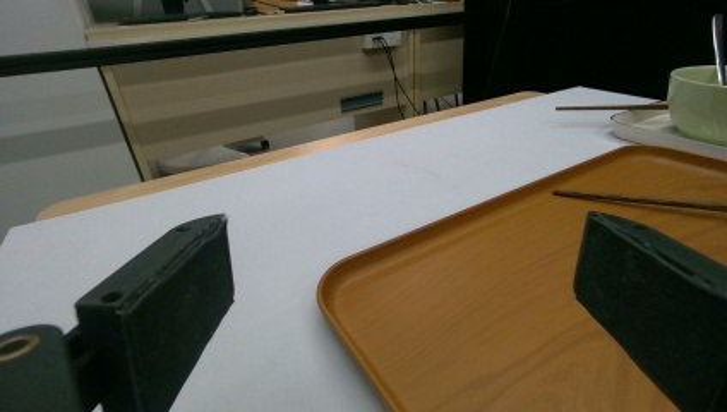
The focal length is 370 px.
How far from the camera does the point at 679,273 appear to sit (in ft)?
0.215

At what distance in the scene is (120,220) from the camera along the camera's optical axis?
327 millimetres

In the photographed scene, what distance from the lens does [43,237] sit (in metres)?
0.308

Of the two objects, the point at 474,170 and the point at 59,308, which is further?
the point at 474,170

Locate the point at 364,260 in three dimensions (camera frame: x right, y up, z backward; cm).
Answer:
(0.0, -3.5, -24.3)

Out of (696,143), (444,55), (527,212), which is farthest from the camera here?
(444,55)

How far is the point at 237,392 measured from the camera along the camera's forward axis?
175 mm

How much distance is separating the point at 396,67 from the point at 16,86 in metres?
1.252

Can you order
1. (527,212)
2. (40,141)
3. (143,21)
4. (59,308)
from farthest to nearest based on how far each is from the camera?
(143,21) → (40,141) → (527,212) → (59,308)

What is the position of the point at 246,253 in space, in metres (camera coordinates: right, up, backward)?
(-0.087, -0.035, -0.273)

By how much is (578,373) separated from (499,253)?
0.093 metres

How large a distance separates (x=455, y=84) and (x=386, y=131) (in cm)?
133.9

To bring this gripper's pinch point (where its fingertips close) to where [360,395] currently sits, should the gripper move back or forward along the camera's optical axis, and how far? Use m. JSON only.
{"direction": "forward", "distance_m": 0.057}

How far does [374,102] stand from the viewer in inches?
63.27

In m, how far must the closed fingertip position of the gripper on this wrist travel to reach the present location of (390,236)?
0.170

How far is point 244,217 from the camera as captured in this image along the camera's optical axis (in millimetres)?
320

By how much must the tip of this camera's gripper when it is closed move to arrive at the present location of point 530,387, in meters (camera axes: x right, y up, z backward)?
(0.065, -0.074, -0.052)

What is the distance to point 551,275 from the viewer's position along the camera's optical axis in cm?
22.8

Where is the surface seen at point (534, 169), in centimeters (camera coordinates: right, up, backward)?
(16.9, 3.7, -37.0)

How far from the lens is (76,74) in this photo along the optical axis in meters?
1.061

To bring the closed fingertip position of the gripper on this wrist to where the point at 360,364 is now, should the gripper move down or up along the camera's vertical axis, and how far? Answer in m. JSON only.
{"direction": "down", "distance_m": 0.066}

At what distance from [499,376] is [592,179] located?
24.2 centimetres

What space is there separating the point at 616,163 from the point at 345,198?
26.6cm

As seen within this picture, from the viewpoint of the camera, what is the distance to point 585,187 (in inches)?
12.66

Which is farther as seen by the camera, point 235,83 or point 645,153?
point 235,83

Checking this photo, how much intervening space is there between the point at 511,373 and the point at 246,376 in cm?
12.8

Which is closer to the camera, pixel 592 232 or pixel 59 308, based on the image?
pixel 592 232
